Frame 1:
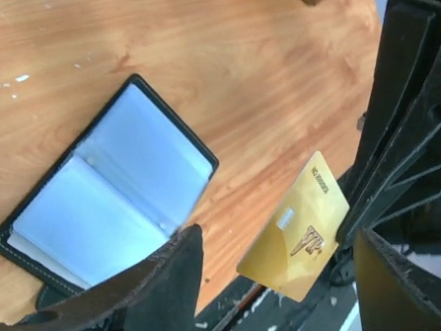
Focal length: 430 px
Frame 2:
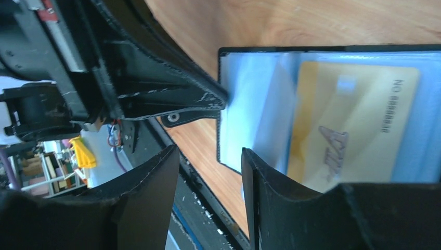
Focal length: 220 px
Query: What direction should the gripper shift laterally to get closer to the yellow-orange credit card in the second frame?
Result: right
